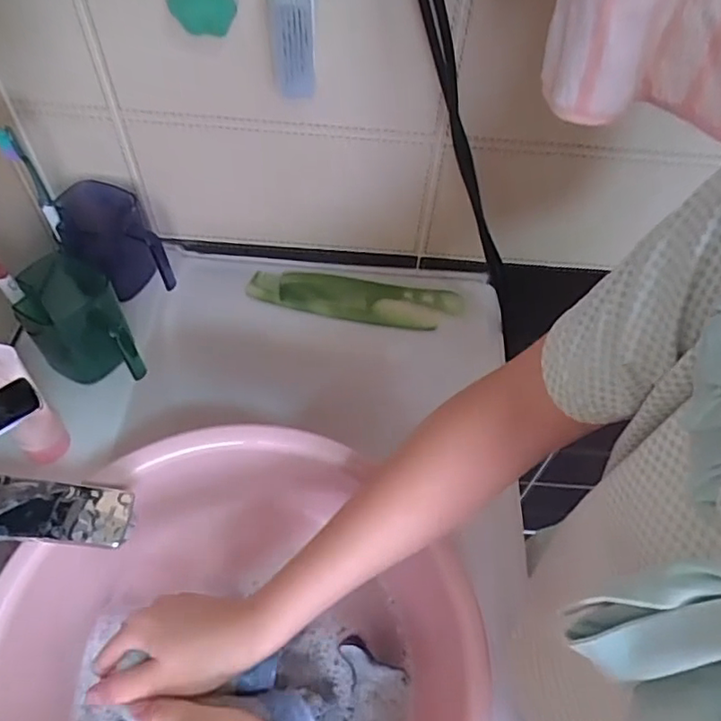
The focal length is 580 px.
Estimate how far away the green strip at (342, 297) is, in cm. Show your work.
Edges: (248, 283), (462, 313)
Physical size ~ 24.5 cm
Size in pixels = sqrt((462 - 248)**2 + (313 - 283)**2) = 216 px
Distance from the camera = focal length * physical size / size in pixels = 580 * 24.5 / 216 = 65.8 cm
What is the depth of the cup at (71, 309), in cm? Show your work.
Edges: (57, 249), (137, 380)
Physical size ~ 14.2 cm
Size in pixels = sqrt((137 - 57)**2 + (380 - 249)**2) = 153 px
Distance from the camera = focal length * physical size / size in pixels = 580 * 14.2 / 153 = 53.8 cm
